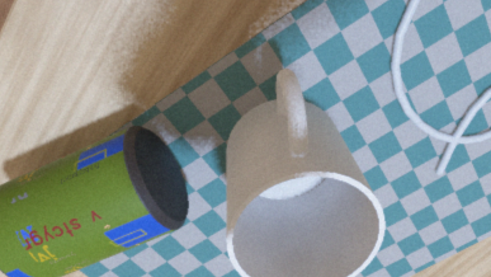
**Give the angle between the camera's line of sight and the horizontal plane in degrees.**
63

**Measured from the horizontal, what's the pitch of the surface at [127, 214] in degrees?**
5

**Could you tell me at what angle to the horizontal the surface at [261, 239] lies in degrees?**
90

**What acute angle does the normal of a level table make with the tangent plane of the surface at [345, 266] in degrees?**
0

